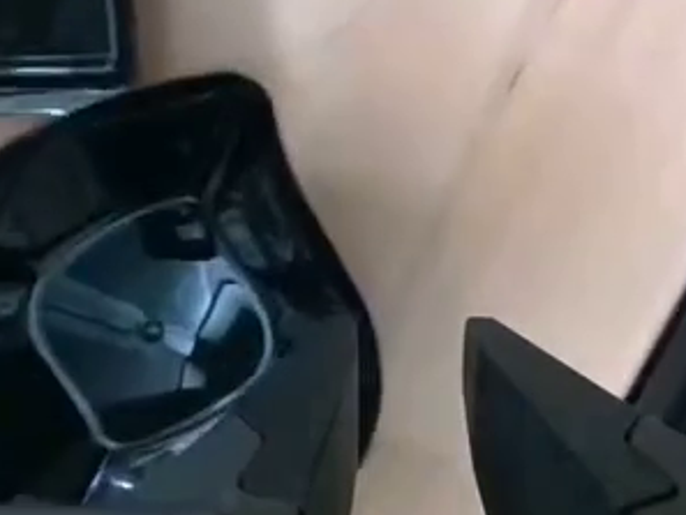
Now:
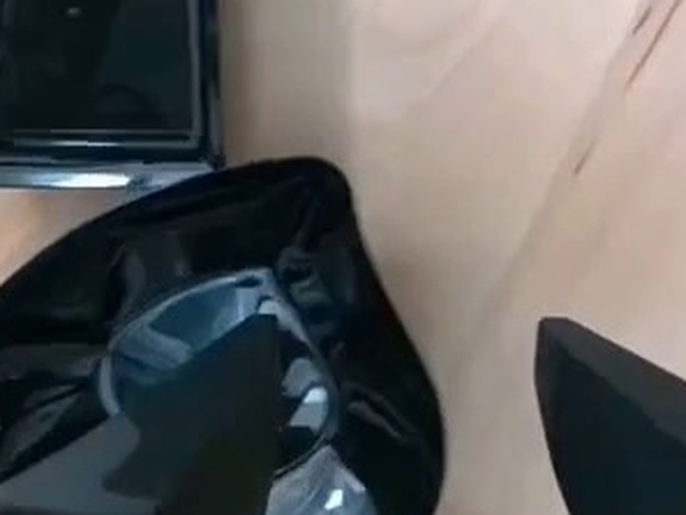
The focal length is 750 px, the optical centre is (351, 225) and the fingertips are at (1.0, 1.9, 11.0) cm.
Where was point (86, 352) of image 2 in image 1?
out of view
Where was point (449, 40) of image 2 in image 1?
out of view
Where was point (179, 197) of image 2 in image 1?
[94, 122]
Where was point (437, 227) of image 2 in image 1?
[367, 152]
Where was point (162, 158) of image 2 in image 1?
[76, 82]
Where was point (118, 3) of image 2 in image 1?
out of view
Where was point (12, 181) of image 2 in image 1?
out of view
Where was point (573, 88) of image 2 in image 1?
[501, 7]
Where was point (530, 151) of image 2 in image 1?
[458, 74]
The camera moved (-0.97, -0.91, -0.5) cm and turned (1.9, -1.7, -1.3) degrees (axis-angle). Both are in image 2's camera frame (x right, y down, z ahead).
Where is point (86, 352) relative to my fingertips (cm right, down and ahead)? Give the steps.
Same point in image 1: out of view, so can't triangulate
Depth ~ 13.1 cm
Right of the camera = (x - centre x) * depth / focal length = (86 - 351) * 13.1 / 750 = -4.6 cm
Down from the camera = (y - centre y) * depth / focal length = (352 - 225) * 13.1 / 750 = 2.2 cm
Offset = (right, down, depth) - fingertips = (-4.6, 2.2, 13.1) - (1.0, 1.9, 11.0) = (-5.6, 0.3, 2.1) cm
If I closed now, would that point be between the fingertips? no
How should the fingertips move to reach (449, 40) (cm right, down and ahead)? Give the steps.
Same point in image 1: out of view, so can't triangulate
Depth ~ 14.1 cm
Right of the camera = (x - centre x) * depth / focal length = (449 - 351) * 14.1 / 750 = 1.8 cm
Down from the camera = (y - centre y) * depth / focal length = (40 - 225) * 14.1 / 750 = -3.5 cm
Offset = (right, down, depth) - fingertips = (1.8, -3.5, 14.1) - (1.0, 1.9, 11.0) = (0.8, -5.4, 3.1) cm
If I closed now, would that point be between the fingertips? no
